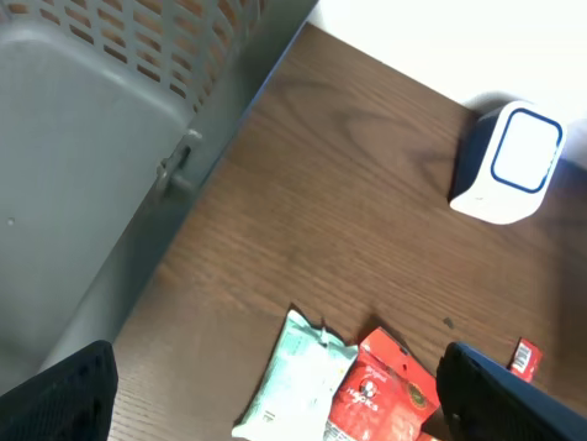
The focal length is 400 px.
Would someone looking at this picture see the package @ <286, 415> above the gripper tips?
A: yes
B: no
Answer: B
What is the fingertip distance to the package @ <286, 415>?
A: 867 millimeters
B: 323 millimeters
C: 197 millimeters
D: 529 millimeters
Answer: B
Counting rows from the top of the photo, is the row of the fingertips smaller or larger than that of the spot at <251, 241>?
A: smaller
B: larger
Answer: B
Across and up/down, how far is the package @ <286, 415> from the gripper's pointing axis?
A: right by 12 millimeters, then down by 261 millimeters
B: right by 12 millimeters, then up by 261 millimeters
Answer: A
